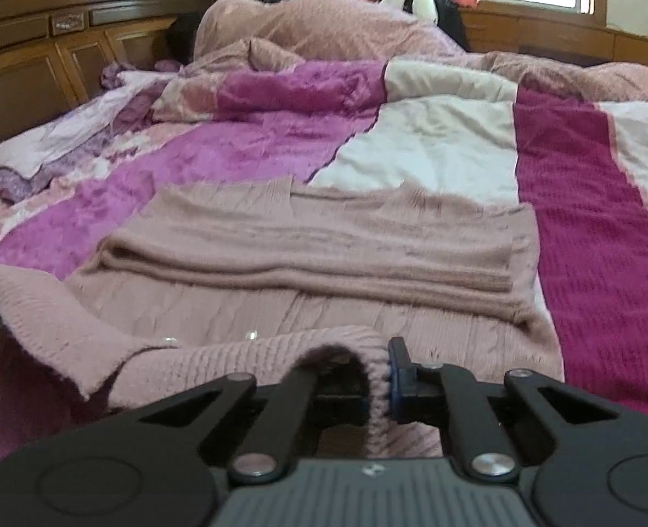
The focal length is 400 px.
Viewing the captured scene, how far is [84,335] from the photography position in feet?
0.548

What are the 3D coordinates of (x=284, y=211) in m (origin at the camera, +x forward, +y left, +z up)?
(0.477, 0.047, 0.061)

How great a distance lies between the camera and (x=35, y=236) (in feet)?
1.595

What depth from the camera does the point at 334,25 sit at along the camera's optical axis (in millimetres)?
1140

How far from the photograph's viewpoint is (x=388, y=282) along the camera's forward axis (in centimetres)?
31.6

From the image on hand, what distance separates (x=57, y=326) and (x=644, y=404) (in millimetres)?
349

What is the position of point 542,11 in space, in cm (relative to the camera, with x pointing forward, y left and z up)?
(189.4, -130.8, 156.2)

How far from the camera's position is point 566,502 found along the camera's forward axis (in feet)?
0.136

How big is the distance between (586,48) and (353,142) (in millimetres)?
2150

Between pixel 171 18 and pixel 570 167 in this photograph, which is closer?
pixel 570 167

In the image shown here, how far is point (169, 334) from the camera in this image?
1.005 feet

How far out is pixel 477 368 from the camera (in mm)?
243

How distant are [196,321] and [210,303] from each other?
2.2 cm

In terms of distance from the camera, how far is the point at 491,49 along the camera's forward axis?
2.044 m

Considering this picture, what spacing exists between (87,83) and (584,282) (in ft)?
5.145

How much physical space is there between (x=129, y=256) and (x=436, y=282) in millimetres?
302

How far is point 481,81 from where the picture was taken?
729mm

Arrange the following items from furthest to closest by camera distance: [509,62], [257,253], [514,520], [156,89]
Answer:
[156,89] → [509,62] → [257,253] → [514,520]

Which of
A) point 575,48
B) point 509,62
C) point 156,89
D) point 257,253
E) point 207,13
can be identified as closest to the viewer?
point 257,253

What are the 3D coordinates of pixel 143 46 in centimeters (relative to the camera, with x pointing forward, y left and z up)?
(146.7, 81.6, 91.8)

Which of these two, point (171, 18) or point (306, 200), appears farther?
point (171, 18)

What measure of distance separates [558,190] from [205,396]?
0.510 meters

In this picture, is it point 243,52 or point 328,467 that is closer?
point 328,467
